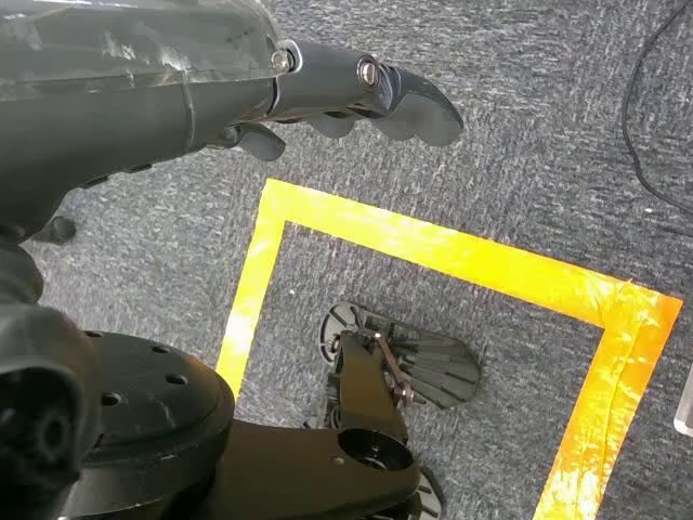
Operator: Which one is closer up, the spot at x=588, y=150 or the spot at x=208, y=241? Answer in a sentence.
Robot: Out of the spot at x=588, y=150 and the spot at x=208, y=241, closest to the camera is the spot at x=588, y=150.
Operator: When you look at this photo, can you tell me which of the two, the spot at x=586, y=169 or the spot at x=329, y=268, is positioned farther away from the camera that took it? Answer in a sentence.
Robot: Looking at the spot at x=586, y=169 and the spot at x=329, y=268, the one further back is the spot at x=329, y=268.
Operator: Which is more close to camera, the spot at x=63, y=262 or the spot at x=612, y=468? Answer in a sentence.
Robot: Comparing how far the spot at x=63, y=262 and the spot at x=612, y=468 are from the camera, the nearer is the spot at x=612, y=468.
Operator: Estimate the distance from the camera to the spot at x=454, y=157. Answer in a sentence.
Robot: The distance from the camera to the spot at x=454, y=157 comes out to 62.9 centimetres.
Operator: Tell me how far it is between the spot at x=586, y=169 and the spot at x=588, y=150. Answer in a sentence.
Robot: The spot at x=586, y=169 and the spot at x=588, y=150 are 2.3 centimetres apart.
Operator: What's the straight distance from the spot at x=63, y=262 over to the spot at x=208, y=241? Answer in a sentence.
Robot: Taking depth into account, the spot at x=63, y=262 and the spot at x=208, y=241 are 43.7 centimetres apart.
